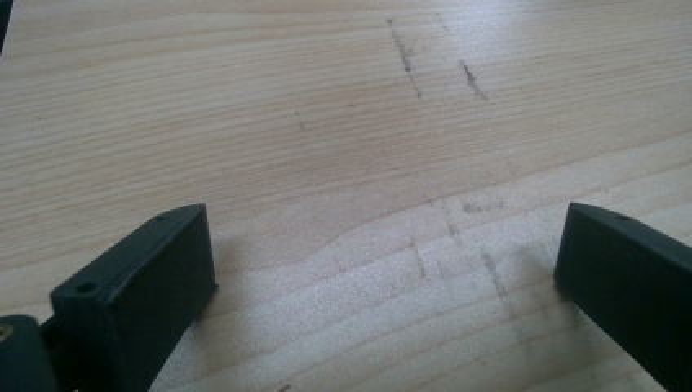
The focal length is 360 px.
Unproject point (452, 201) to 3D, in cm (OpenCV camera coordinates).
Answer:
(3.2, 0.2, 10.8)

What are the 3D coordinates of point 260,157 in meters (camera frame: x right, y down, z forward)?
(-0.028, -0.012, 0.115)

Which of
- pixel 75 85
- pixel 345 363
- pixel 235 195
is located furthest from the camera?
pixel 75 85

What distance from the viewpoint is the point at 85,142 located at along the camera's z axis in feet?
0.389

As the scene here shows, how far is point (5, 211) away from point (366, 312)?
0.114 meters

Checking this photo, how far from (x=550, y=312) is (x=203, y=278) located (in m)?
0.089

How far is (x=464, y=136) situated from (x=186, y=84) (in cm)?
10.1

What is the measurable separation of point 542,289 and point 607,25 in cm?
11.7

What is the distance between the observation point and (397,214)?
10.6cm

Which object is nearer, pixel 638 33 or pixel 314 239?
pixel 314 239

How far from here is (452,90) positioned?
127 millimetres

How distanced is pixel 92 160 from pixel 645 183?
17.8cm

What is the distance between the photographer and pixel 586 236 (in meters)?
0.074

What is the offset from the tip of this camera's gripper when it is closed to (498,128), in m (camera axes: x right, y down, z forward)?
(0.042, -0.030, 0.006)

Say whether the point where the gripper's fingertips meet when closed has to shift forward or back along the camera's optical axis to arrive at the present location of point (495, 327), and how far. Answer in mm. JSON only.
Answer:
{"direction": "back", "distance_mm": 22}

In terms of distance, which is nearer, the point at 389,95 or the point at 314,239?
the point at 314,239

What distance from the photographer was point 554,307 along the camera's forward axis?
0.094 metres

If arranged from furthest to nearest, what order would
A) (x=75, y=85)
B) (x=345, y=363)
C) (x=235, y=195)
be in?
1. (x=75, y=85)
2. (x=235, y=195)
3. (x=345, y=363)

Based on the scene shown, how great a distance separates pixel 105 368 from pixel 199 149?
7.5 centimetres

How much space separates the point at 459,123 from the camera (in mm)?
121

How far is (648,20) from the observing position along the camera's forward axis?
14.2 cm

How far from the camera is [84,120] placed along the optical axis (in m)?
0.123

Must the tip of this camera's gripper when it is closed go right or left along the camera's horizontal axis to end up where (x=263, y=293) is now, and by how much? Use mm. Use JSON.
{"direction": "left", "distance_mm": 32}

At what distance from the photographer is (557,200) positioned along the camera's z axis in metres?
0.108

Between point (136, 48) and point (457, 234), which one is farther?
point (136, 48)

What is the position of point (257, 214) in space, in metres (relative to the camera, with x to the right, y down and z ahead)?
(-0.027, 0.006, 0.106)

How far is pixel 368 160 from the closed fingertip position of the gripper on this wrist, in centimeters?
1.9
